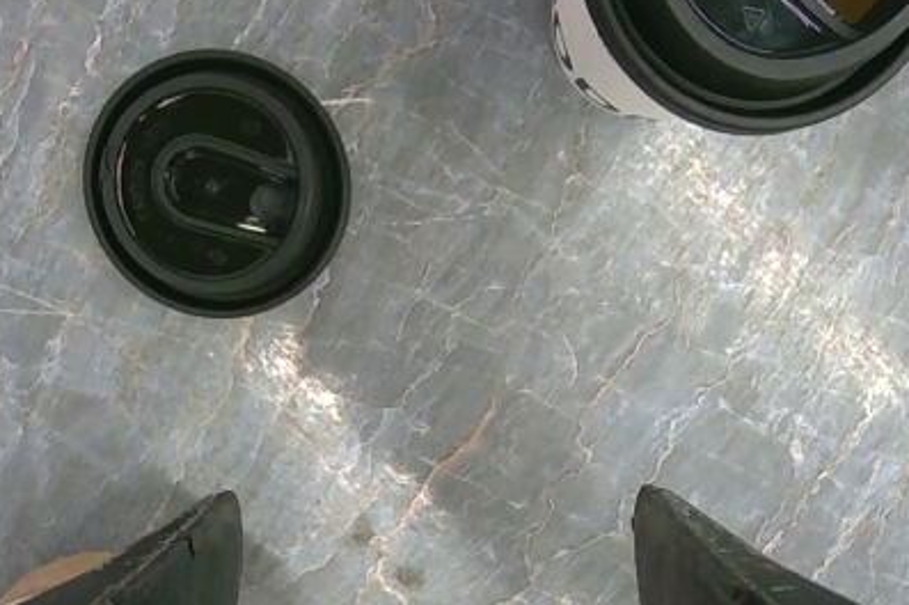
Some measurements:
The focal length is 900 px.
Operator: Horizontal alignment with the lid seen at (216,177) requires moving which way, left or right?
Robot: Left.
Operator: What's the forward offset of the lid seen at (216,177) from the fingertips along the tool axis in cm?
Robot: ~16.1 cm.
